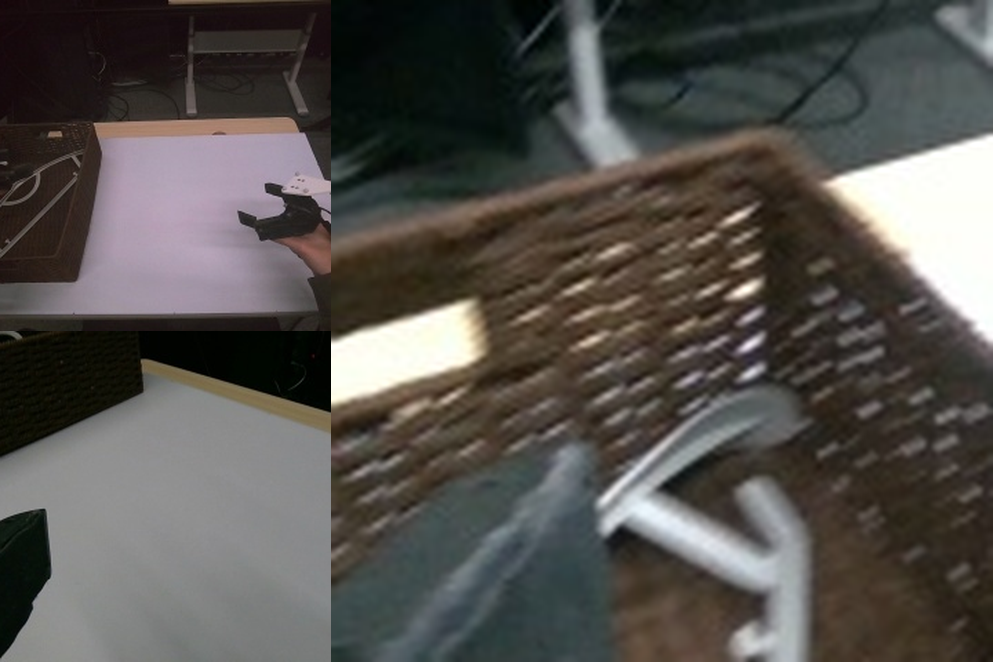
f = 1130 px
Distance of the surface at (468,287) relative to the surface at (401,250) in millimetres? Roughly is fine.
Answer:
21mm.
what depth is the surface at (674,12) at
Report lengths in millimetres. Roughly is fine.
Answer:
2204mm.
Find the distance between the surface at (742,116) and the camera. Report lengths in millimetres. Roughly is fine.
Answer:
1926mm.
Is it the surface at (401,250) or the surface at (401,649) that's closer to the camera?
Answer:
The surface at (401,649).
Between the surface at (834,545) and the surface at (401,649), what's the distance in millimetres? Roughly is fine.
Answer:
305mm.
